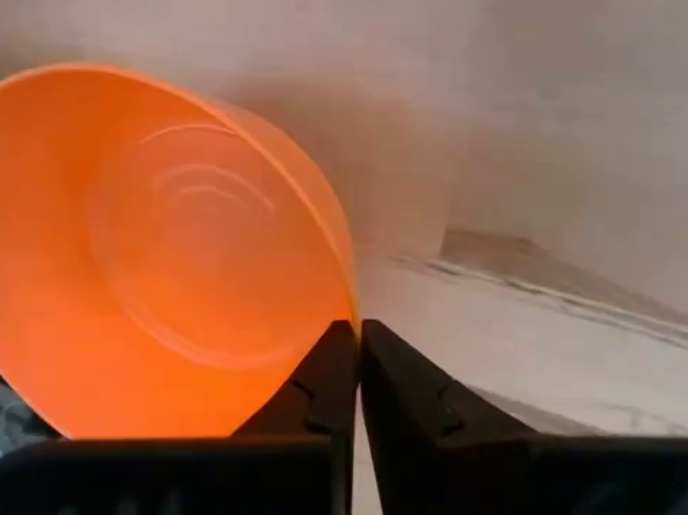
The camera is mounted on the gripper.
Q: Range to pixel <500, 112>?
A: Close to 12.8 cm.
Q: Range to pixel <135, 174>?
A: Close to 14.3 cm.
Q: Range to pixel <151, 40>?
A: Close to 15.1 cm.
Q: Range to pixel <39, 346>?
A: Close to 14.3 cm.
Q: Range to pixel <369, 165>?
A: Close to 14.5 cm.
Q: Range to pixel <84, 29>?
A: Close to 15.8 cm.
